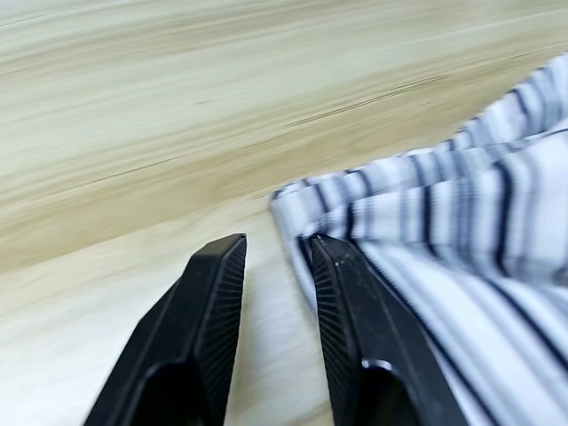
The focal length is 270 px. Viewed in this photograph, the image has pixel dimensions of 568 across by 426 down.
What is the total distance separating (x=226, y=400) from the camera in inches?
3.04

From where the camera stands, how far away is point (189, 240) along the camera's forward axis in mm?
117

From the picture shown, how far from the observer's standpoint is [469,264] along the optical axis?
94 mm

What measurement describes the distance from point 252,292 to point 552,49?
306mm

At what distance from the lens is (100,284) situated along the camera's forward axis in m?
0.106

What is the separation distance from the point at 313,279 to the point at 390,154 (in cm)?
8.6

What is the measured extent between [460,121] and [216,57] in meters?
0.174

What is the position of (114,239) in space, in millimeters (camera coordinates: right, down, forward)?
(-76, 5, 118)

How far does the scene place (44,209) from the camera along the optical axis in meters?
0.127

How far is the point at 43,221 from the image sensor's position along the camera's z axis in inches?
4.84

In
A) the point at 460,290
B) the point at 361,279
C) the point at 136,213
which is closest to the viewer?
the point at 361,279

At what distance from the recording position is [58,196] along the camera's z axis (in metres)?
0.131

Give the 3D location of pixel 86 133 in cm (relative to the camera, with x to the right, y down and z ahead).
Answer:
(-11.8, -5.5, 15.8)

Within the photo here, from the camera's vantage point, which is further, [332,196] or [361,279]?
[332,196]

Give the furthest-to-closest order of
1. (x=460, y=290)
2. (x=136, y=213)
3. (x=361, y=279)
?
1. (x=136, y=213)
2. (x=460, y=290)
3. (x=361, y=279)

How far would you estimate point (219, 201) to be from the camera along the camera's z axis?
0.424 feet

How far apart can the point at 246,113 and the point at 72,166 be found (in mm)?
100

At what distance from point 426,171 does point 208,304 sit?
9.7 cm

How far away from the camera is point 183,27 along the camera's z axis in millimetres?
232

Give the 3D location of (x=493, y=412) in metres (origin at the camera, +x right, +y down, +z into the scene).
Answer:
(0.056, 0.050, 0.072)

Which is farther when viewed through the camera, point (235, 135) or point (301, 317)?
point (235, 135)

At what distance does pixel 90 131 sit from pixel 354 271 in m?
0.175
